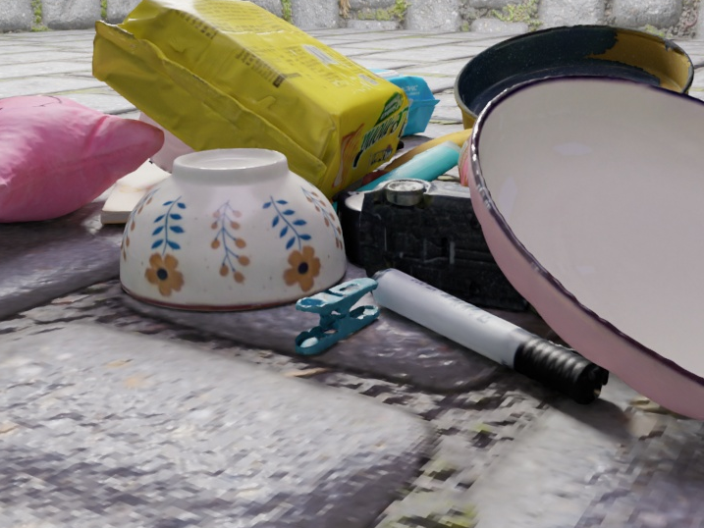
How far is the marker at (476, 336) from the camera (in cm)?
36.7
